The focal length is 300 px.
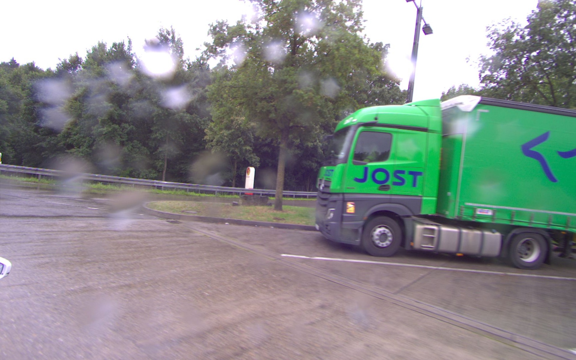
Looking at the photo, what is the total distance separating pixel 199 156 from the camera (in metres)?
35.7

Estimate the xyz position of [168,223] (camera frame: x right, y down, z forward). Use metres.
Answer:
(-3.60, 1.00, 8.82)

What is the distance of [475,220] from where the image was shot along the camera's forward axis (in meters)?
7.31

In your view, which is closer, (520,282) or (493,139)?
(520,282)

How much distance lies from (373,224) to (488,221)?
2890mm

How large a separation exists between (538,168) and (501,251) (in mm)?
2188

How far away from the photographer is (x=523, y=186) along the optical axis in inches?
290

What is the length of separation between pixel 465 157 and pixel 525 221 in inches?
90.1

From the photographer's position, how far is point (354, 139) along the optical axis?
7068 millimetres

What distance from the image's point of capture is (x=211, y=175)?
103ft

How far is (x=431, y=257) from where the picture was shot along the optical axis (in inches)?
307

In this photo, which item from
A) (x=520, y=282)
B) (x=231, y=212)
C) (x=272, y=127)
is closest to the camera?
(x=520, y=282)

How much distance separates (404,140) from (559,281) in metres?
4.55

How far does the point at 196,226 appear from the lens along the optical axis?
8720mm

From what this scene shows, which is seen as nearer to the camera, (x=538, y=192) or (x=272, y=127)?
(x=538, y=192)

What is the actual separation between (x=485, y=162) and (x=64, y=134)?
38.8 meters

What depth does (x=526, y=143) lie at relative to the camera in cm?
731

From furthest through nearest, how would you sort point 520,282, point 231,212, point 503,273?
point 231,212, point 503,273, point 520,282

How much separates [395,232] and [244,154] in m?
20.7

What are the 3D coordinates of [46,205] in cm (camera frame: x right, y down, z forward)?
(-744, 50, 906)

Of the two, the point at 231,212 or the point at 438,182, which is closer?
the point at 438,182

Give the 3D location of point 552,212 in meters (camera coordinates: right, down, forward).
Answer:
(6.63, 0.60, 7.46)

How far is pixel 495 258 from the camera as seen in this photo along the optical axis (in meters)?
8.42
